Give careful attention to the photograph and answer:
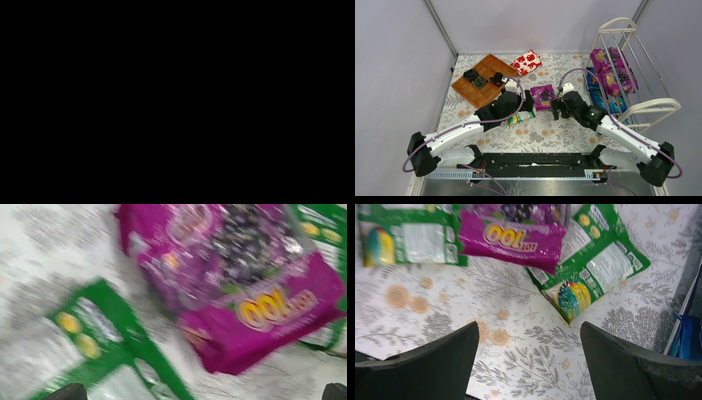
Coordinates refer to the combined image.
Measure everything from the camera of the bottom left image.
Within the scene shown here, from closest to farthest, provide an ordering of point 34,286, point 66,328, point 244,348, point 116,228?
1. point 244,348
2. point 66,328
3. point 34,286
4. point 116,228

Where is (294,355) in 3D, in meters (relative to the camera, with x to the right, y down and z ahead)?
(0.114, 0.050, 0.372)

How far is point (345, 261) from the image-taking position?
37.8 centimetres

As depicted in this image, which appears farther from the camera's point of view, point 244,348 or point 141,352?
point 141,352

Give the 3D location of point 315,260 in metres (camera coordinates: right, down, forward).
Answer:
(0.120, -0.035, 0.338)

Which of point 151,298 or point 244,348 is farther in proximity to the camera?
point 151,298

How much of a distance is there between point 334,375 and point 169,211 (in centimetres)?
21.7

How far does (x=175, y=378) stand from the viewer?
335mm

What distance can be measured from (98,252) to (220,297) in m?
0.12

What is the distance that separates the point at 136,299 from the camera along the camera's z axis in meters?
0.36

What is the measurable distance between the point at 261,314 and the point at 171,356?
87mm

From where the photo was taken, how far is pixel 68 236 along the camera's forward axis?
14.21 inches

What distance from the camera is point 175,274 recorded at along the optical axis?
315 millimetres

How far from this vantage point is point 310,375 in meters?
0.37

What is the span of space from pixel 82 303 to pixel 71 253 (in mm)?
54

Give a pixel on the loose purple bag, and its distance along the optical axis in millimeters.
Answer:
(235, 262), 326 millimeters

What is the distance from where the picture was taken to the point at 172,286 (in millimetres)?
310

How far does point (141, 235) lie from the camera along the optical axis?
1.018ft
